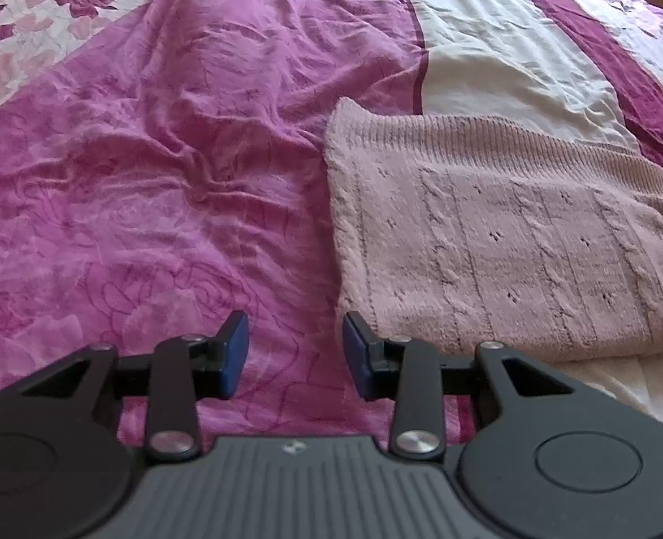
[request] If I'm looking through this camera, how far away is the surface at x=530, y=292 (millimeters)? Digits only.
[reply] 247
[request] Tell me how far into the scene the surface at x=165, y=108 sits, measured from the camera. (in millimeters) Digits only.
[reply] 323
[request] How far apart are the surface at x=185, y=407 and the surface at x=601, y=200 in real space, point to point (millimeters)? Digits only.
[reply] 369
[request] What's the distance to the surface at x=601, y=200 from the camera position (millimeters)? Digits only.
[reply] 314
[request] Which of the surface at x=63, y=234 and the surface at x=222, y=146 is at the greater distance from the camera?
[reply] surface at x=222, y=146
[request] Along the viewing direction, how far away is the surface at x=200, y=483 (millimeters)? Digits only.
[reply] 54
